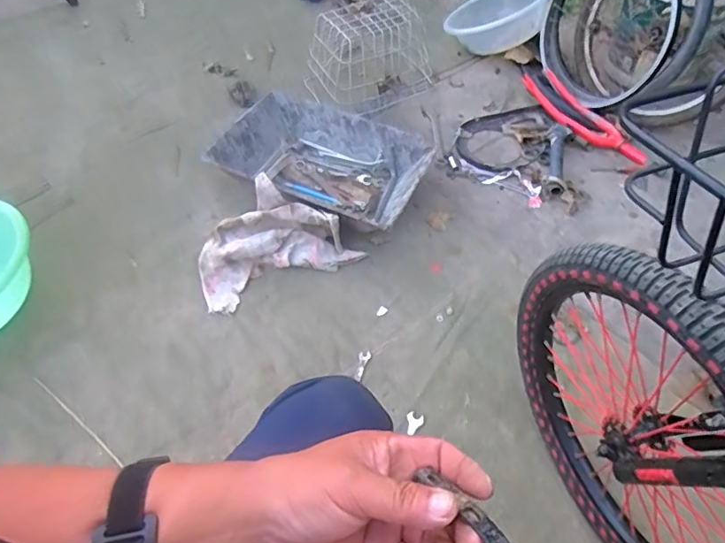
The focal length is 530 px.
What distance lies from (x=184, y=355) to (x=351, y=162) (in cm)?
62.2

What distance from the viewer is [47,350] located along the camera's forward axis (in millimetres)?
1016

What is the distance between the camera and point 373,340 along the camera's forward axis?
1064 millimetres

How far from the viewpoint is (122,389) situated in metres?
0.994

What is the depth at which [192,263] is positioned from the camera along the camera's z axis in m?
1.198

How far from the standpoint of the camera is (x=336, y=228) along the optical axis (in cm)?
114.2

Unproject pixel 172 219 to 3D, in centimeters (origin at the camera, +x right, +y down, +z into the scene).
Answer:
(-45.2, -12.4, 127.1)

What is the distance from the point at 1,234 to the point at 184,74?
0.701m

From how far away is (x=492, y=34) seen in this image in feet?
4.941

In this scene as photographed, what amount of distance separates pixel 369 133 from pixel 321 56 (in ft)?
0.965

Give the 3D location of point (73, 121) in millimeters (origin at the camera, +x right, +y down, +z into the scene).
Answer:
(-755, -392, 1395)

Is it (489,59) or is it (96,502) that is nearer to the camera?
(96,502)

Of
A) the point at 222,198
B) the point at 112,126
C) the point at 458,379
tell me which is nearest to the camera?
the point at 458,379

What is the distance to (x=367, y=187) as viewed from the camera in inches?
51.09

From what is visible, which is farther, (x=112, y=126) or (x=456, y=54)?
(x=456, y=54)

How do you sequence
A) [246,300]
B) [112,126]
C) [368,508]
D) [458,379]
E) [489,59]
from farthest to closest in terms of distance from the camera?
[489,59]
[112,126]
[246,300]
[458,379]
[368,508]

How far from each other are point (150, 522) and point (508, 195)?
3.728ft

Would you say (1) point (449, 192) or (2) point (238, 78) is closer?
(1) point (449, 192)

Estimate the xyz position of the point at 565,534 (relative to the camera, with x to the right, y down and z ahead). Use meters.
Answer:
(0.318, 0.412, 0.838)

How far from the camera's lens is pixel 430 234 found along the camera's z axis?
4.054ft

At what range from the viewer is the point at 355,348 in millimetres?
1059

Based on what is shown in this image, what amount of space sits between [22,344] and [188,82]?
852 millimetres

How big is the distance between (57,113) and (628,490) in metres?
1.540
